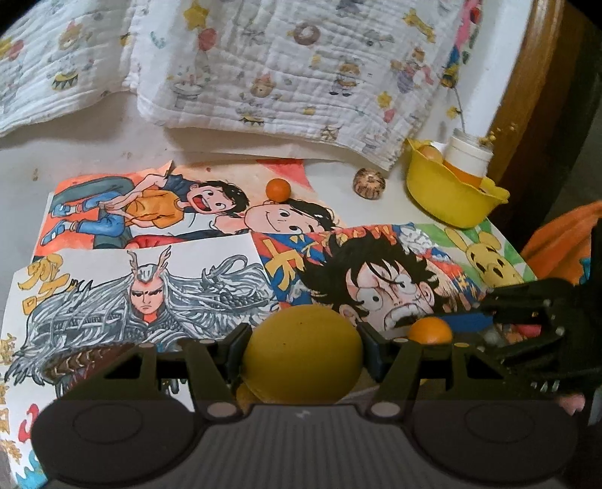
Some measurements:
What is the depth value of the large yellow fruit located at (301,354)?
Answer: 11.3 cm.
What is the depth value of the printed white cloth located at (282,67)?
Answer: 28.5 cm.
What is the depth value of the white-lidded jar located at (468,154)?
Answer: 37.8 cm.
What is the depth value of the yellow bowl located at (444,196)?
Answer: 40.6 cm.
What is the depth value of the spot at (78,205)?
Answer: 24.2 cm.
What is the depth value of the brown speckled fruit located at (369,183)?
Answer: 41.9 cm.
